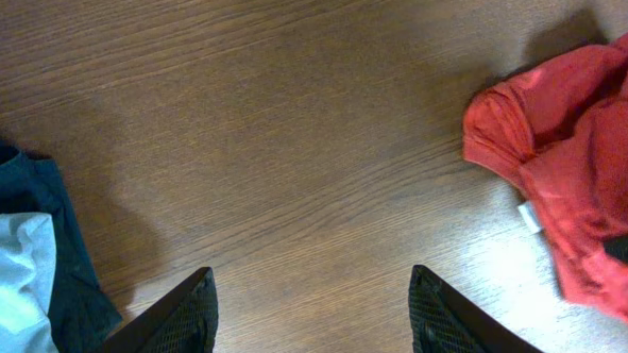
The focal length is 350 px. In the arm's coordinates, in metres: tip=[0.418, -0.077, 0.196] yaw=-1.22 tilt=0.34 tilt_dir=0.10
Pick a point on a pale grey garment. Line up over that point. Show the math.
Pale grey garment: at (15, 251)
Where the gripper would land: (293, 171)
Error right in the picture ≈ -0.171 m
Error up in the picture ≈ -0.037 m
Picture right, in the arm's axes = (cos(yaw), sin(yaw)) = (cos(-1.22), sin(-1.22)) = (0.344, -0.939)
Picture up, in the arm's axes = (-sin(yaw), cos(yaw)) = (0.939, 0.344)
Move = error right × picture right + error up × picture up = -0.171 × (0.344, -0.939) + (-0.037) × (0.939, 0.344) = (-0.094, 0.148) m
Target = tip + move = (0.418, -0.077) + (-0.094, 0.148) = (0.324, 0.071) m
Distance to move = √((-0.094)² + 0.148²) = 0.175 m
Already lined up (within 0.02 m)? 0.175 ≥ 0.02, so no
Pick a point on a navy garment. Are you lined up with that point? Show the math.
Navy garment: at (18, 182)
Where the gripper would land: (293, 171)
Error right in the picture ≈ -0.198 m
Error up in the picture ≈ -0.002 m
Picture right, in the arm's axes = (cos(yaw), sin(yaw)) = (cos(-1.22), sin(-1.22)) = (0.344, -0.939)
Picture up, in the arm's axes = (-sin(yaw), cos(yaw)) = (0.939, 0.344)
Move = error right × picture right + error up × picture up = -0.198 × (0.344, -0.939) + (-0.002) × (0.939, 0.344) = (-0.070, 0.185) m
Target = tip + move = (0.418, -0.077) + (-0.070, 0.185) = (0.348, 0.108) m
Distance to move = √((-0.070)² + 0.185²) = 0.198 m
Lined up (within 0.02 m)? 0.198 ≥ 0.02, so no
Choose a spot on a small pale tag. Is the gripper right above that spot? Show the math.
Small pale tag: at (525, 208)
Where the gripper would land: (293, 171)
Error right in the picture ≈ 0.205 m
Error up in the picture ≈ -0.031 m
Picture right, in the arm's axes = (cos(yaw), sin(yaw)) = (cos(-1.22), sin(-1.22)) = (0.344, -0.939)
Picture up, in the arm's axes = (-sin(yaw), cos(yaw)) = (0.939, 0.344)
Move = error right × picture right + error up × picture up = 0.205 × (0.344, -0.939) + (-0.031) × (0.939, 0.344) = (0.041, -0.203) m
Target = tip + move = (0.418, -0.077) + (0.041, -0.203) = (0.459, -0.280) m
Distance to move = √(0.041² + (-0.203)²) = 0.207 m
Lined up (within 0.02 m)? 0.207 ≥ 0.02, so no
